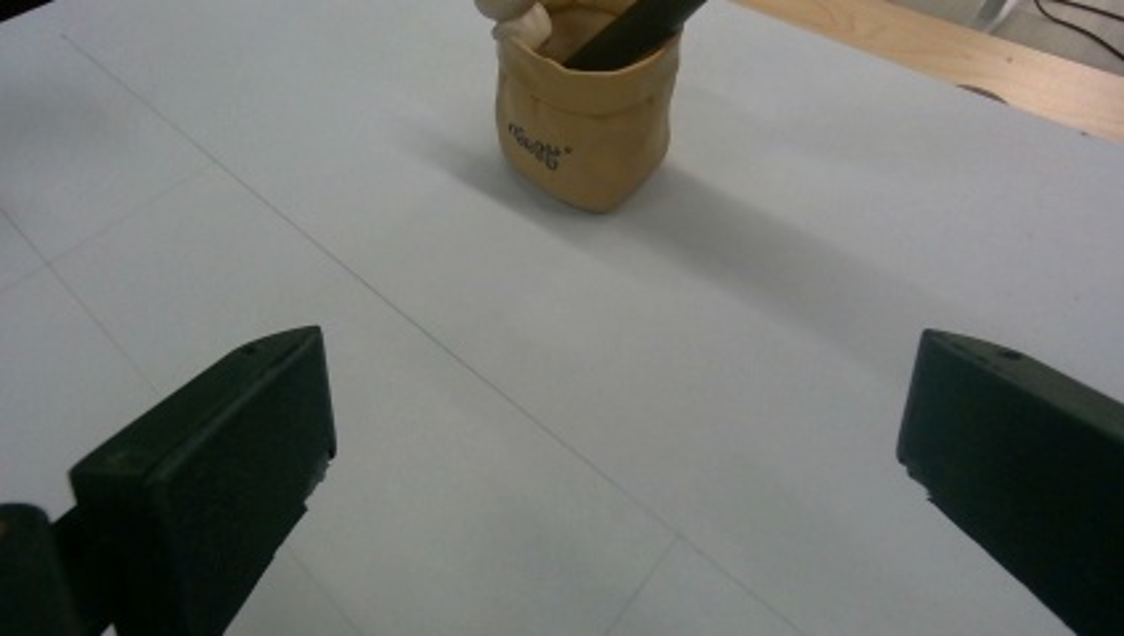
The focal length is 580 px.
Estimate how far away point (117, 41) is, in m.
0.381
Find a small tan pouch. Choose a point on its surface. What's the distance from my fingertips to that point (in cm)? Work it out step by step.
Where the fingertips would meet: pixel (606, 350), depth ≈ 11.2 cm
Small tan pouch: pixel (584, 131), depth ≈ 23.7 cm
Forward = object depth - fingertip depth = 23.7 - 11.2 = 12.5 cm
Right of the fingertips ≈ 0.1 cm
Down from the fingertips ≈ -8.3 cm
Straight-line distance = √(forward² + right² + down²) = √(12.5² + 0.1² + (-8.3)²) = 15.0 cm
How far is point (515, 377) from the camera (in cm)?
23.6
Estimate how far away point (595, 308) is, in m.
0.252
